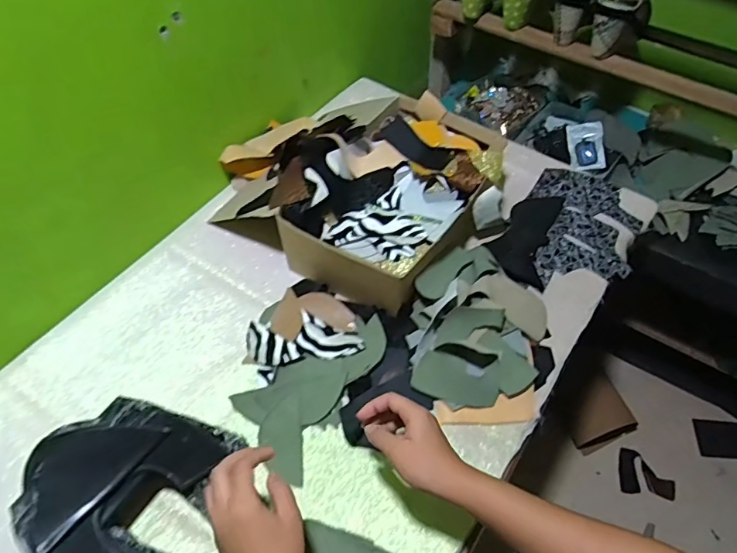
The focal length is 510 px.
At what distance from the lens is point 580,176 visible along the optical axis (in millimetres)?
843

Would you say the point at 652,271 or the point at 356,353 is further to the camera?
the point at 652,271

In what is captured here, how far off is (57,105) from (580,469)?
134.9cm

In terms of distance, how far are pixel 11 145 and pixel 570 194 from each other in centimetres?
76.3

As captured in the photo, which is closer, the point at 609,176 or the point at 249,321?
the point at 249,321

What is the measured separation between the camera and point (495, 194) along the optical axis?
734 mm

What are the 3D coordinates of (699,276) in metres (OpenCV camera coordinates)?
(0.617, 0.000, 0.893)

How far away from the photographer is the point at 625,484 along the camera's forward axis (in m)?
1.264

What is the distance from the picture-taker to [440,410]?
63.5cm

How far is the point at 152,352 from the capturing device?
27.76 inches

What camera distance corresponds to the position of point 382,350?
66.4 centimetres

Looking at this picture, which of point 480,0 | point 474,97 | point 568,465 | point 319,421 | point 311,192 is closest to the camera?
point 319,421

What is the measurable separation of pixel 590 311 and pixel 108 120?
27.32 inches

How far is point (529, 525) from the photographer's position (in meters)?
0.406

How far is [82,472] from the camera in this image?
20.42 inches

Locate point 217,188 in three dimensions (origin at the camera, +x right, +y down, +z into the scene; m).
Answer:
(-0.238, -0.140, 0.856)

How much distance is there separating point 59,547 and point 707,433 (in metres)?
1.465

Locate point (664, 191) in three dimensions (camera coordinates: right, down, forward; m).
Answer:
(0.613, -0.175, 1.003)

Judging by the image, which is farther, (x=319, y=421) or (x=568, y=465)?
(x=568, y=465)

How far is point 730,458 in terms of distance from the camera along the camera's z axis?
1.255 metres

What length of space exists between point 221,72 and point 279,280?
305mm

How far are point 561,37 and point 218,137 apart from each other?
608 mm

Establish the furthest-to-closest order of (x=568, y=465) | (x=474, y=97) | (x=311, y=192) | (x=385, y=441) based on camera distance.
1. (x=568, y=465)
2. (x=474, y=97)
3. (x=311, y=192)
4. (x=385, y=441)
